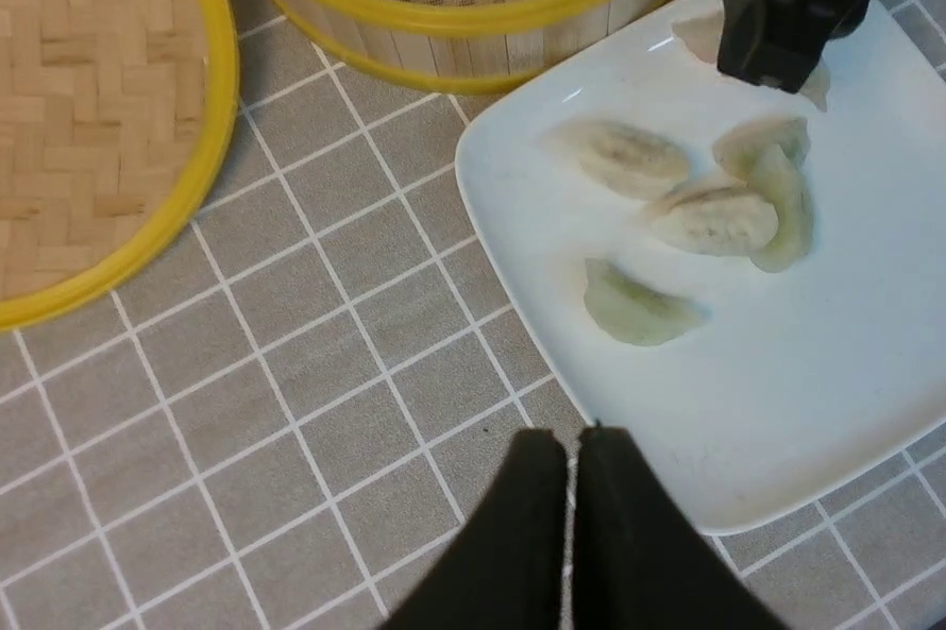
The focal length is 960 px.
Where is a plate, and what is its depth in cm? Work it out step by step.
Pixel: (845, 350)
Opposite edges: (626, 27), (902, 446)
Apparent size = sqrt((902 - 626)^2 + (446 - 27)^2) = 502 px
Actual size ≈ 23.8 cm
Distance = focal length * actual size / apparent size = 960 * 23.8 / 502 = 45.5 cm
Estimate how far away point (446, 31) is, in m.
0.433
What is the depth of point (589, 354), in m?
0.446
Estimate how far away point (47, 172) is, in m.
0.470
